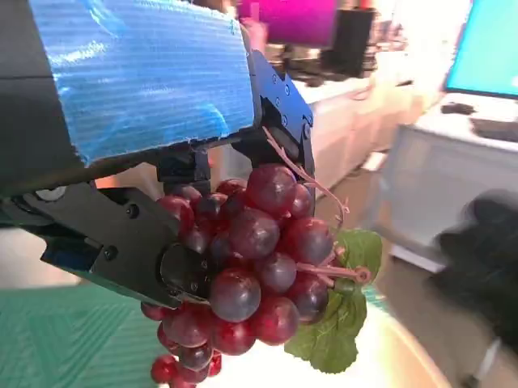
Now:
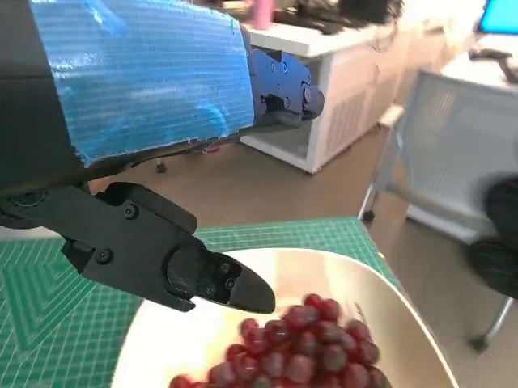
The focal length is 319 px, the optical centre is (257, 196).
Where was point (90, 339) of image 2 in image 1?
[115, 385]
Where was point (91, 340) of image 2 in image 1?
[117, 386]
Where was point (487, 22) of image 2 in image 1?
[453, 80]
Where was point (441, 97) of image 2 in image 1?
[419, 147]
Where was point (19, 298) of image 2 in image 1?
[41, 347]
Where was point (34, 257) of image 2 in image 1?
[53, 305]
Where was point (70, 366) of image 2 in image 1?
out of view
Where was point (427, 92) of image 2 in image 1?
[406, 142]
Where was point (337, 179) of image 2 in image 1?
[322, 219]
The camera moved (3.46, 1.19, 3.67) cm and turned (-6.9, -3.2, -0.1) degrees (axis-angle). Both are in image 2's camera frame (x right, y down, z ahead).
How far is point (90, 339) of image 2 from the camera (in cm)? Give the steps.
In image 1: (115, 385)
Lens distortion: small
Without the rotation = (115, 385) rotated by (6.9, 3.2, 0.1) degrees = (143, 333)
Parallax in x = 143 - 90 = 53 px
Pixels from centre = 143 - 257 = -114 px
Depth = (focal length * move right - pixels from centre * move ahead) / parallax = (319 * 3.46 - (-114) * 3.67) / 53 = (1103.74 - (-418.38)) / 53 = 1522.12 / 53 = 28.7 cm
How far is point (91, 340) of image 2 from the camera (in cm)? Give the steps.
In image 1: (117, 386)
Lens distortion: small
Without the rotation = (117, 386) rotated by (6.9, 3.2, 0.1) degrees = (145, 334)
Parallax in x = 145 - 91 = 54 px
Pixels from centre = 145 - 257 = -112 px
Depth = (focal length * move right - pixels from centre * move ahead) / parallax = (319 * 3.46 - (-112) * 3.67) / 54 = (1103.74 - (-411.04)) / 54 = 1514.78 / 54 = 28.1 cm
